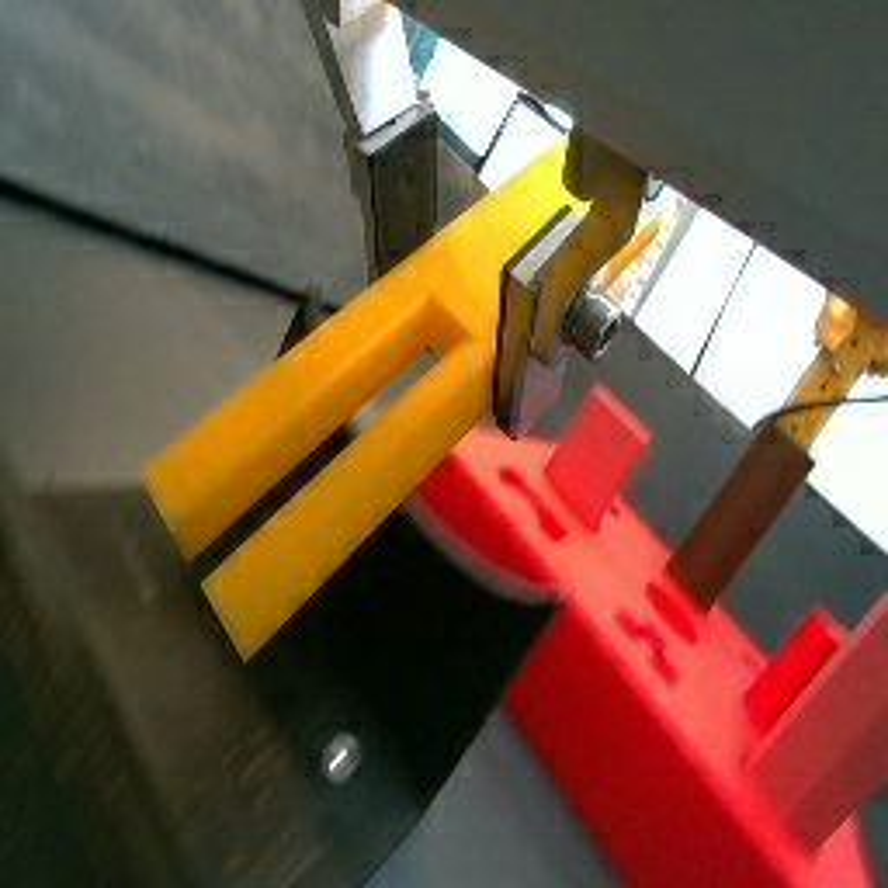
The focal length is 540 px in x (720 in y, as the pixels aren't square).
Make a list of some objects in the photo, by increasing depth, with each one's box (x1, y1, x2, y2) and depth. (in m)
- red block: [753, 593, 888, 850]; 0.200 m
- red plastic base: [416, 388, 871, 888]; 0.211 m
- red block: [746, 607, 846, 732]; 0.265 m
- red block: [545, 385, 649, 531]; 0.322 m

